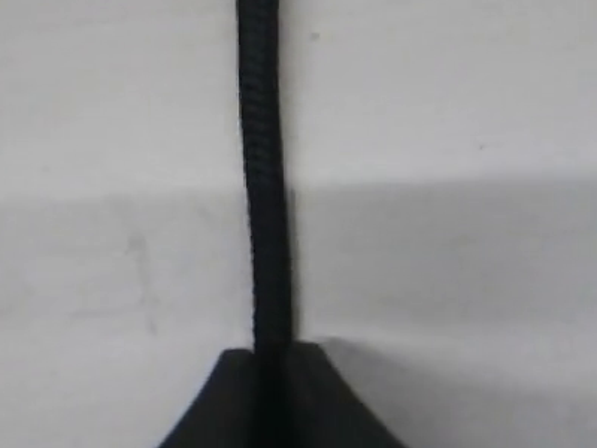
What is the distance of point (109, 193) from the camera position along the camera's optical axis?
0.130 m

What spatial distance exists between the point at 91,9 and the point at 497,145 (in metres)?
0.075

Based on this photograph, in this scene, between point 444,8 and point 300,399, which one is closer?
point 300,399

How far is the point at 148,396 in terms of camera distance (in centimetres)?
12.7

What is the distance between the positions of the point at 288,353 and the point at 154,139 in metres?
0.045

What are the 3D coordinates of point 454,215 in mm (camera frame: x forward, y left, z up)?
(121, -25, 1)

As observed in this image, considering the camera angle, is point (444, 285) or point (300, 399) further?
point (444, 285)

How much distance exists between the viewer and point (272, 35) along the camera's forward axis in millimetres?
124

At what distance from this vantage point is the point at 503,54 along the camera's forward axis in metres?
0.121

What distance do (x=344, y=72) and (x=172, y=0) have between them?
0.110ft

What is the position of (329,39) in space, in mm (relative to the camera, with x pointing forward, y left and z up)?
(125, -5, 31)

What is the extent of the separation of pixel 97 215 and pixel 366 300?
0.163 feet

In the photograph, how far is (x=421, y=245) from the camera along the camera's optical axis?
0.121 metres

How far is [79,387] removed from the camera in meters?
0.129

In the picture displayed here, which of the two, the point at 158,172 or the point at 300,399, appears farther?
the point at 158,172

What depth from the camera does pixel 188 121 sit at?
0.421 ft

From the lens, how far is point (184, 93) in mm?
129
